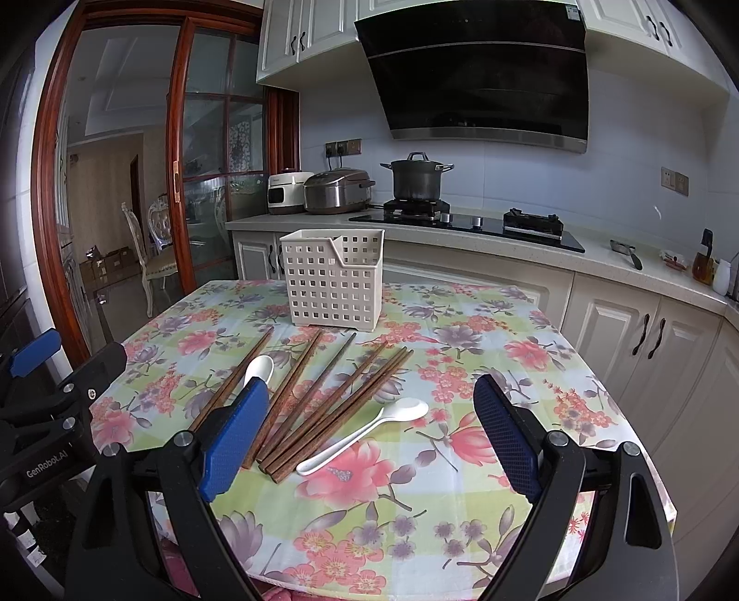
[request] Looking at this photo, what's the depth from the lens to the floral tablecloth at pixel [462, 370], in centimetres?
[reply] 35.5 centimetres
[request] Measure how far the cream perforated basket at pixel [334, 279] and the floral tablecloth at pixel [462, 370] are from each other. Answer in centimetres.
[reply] 22.2 centimetres
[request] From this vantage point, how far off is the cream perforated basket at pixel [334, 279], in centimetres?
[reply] 41.9 centimetres
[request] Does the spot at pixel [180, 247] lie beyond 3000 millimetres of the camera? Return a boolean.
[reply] false
